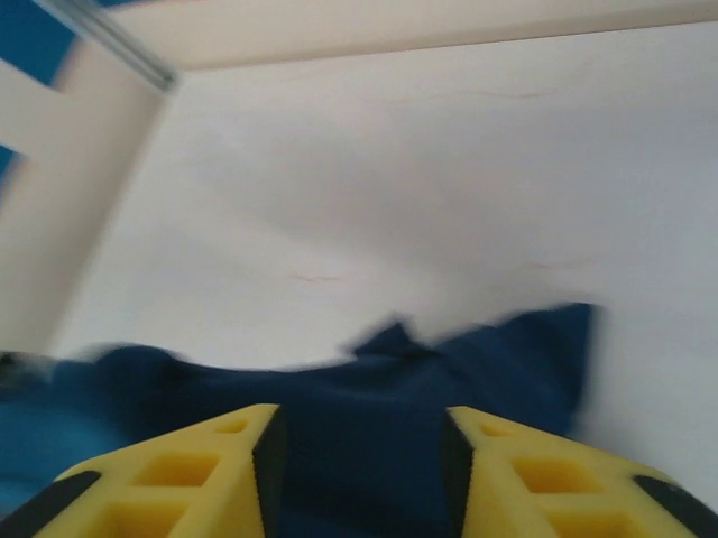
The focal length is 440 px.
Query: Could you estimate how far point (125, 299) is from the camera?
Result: 61.1 cm
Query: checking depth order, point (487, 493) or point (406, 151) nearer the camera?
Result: point (487, 493)
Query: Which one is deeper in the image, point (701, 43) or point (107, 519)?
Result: point (701, 43)
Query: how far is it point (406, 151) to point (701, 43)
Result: 25.5 cm
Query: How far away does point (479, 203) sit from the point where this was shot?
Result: 39.9 cm
